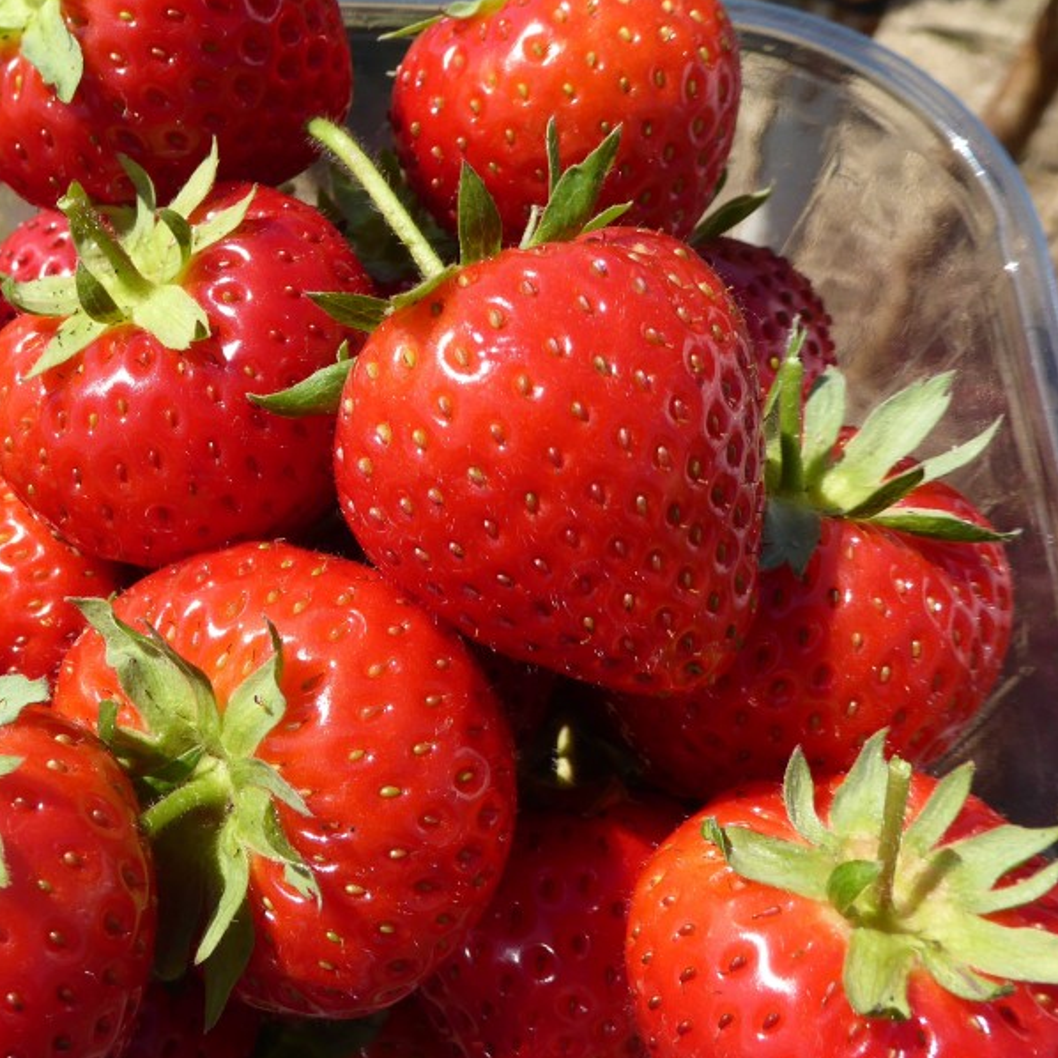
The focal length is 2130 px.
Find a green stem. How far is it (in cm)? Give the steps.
Location: (379, 195)
Edge pixels: (321, 119), (443, 275)
Size in pixels = sqrt((443 - 321)**2 + (275 - 119)**2) = 198 px
True size ~ 1.5 cm
Distance = focal length * true size / size in pixels = 2130 * 1.5 / 198 = 16.1 cm
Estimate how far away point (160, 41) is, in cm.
17.2
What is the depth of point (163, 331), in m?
0.16
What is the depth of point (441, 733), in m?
0.15
